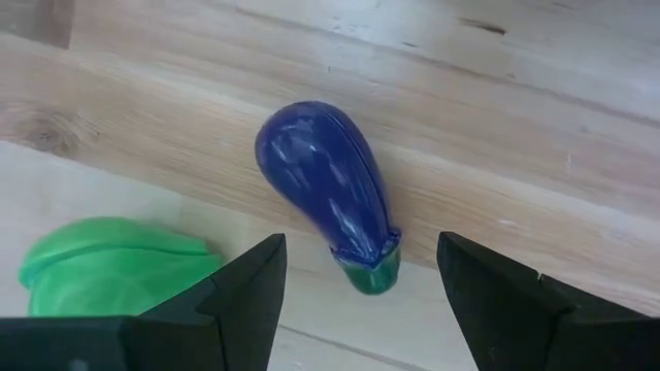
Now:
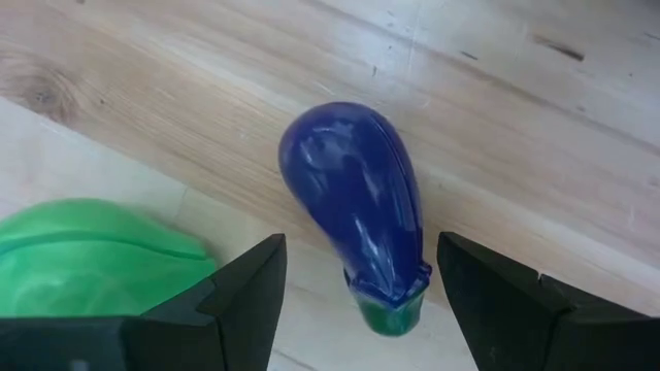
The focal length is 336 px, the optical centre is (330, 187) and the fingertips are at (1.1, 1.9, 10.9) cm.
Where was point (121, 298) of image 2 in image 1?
[140, 294]
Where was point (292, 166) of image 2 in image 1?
[268, 163]
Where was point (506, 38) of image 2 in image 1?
[439, 25]
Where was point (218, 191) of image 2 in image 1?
[211, 195]
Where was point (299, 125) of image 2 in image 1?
[268, 126]
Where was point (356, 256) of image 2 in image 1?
[337, 233]
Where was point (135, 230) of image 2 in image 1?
[143, 237]
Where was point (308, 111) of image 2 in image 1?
[275, 114]
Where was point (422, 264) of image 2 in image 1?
[391, 228]
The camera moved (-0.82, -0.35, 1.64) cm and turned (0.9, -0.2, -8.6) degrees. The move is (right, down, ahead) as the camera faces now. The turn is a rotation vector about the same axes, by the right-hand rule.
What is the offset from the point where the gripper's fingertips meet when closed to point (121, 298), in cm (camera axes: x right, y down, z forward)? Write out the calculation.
Match in image 1: (140, 294)
Lens distortion: small
Without the rotation = (140, 294) rotated by (-0.9, 0.2, 8.6) degrees = (126, 270)
Shift in y = 270 − 298 = -28 px
Pixels from centre = 270 − 187 = 83 px
Depth = (focal length × move down − pixels from centre × move ahead) ÷ shift = (336 × (-0.35) − 83 × 1.64) ÷ (-28) = (-117.6 − 136.12) ÷ (-28) = -253.72 ÷ (-28) = 9.1 cm
Right of the camera = (x − centre x) × depth ÷ focal length = (121 − 330) × 9.1 ÷ 336 = -5.7 cm
Down from the camera = (y − centre y) × depth ÷ focal length = (298 − 187) × 9.1 ÷ 336 = 3.0 cm
Offset = (right, down, depth) − fingertips = (-5.7, 3.0, 9.1) − (1.1, 1.9, 10.9) = (-6.8, 1.1, -1.8) cm
Would the fingertips close on that exact spot? no
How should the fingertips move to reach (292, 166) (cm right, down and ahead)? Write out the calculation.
Match in image 1: (268, 163)
Lens distortion: small
Without the rotation = (268, 163) rotated by (-0.9, 0.2, 8.6) degrees = (273, 159)
Shift in x = 273 − 292 = -19 px
Pixels from centre = 273 − 330 = -57 px
Depth = (focal length × move right − pixels from centre × move ahead) ÷ shift = (336 × (-0.82) − (-57) × 1.64) ÷ (-19) = (-275.52 − (-93.48)) ÷ (-19) = -182.04 ÷ (-19) = 9.6 cm
Right of the camera = (x − centre x) × depth ÷ focal length = (292 − 330) × 9.6 ÷ 336 = -1.1 cm
Down from the camera = (y − centre y) × depth ÷ focal length = (166 − 187) × 9.6 ÷ 336 = -0.6 cm
Offset = (right, down, depth) − fingertips = (-1.1, -0.6, 9.6) − (1.1, 1.9, 10.9) = (-2.2, -2.5, -1.3) cm
Would the fingertips close on that exact spot? no
